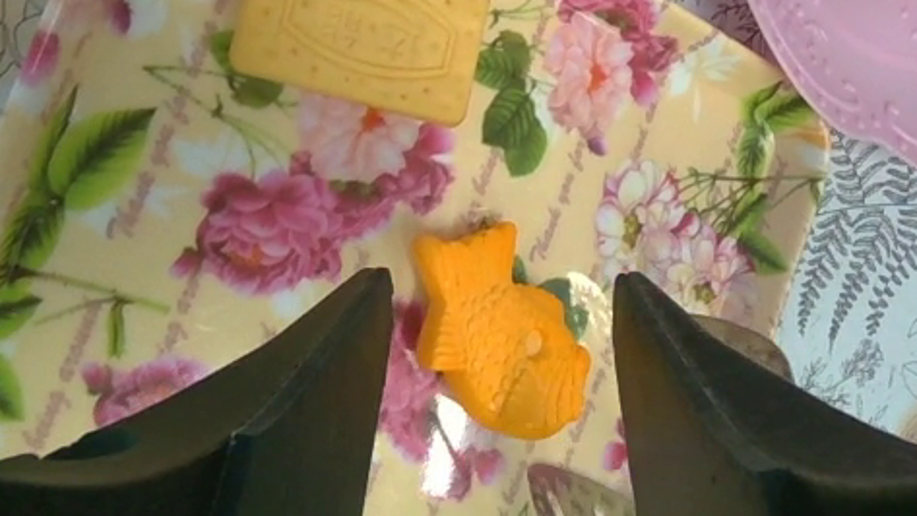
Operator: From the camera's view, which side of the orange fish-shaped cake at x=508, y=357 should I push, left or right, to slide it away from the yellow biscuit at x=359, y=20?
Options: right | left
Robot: left
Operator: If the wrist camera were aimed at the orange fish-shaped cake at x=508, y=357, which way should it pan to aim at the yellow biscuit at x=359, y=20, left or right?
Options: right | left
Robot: left
